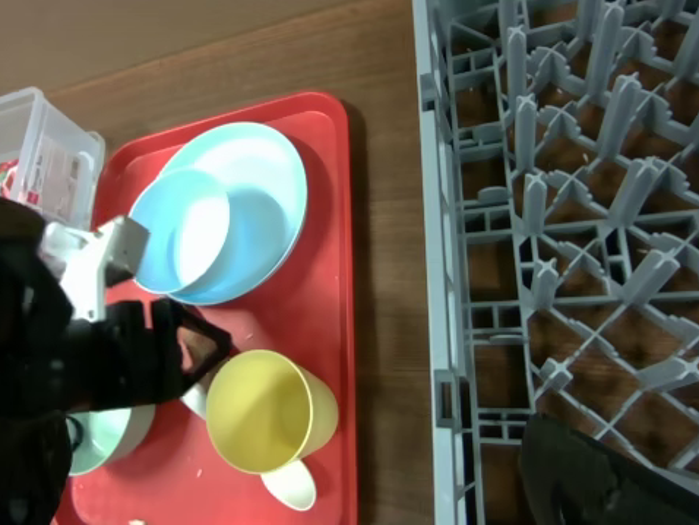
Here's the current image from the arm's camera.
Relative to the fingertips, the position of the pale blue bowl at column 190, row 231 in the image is higher.
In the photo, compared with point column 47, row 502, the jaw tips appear higher.
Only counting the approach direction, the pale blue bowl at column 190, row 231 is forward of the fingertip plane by 0.338 m.
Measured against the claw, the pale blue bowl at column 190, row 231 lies left.
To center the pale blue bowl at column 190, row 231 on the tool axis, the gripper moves 0.099 m left and 0.087 m down.
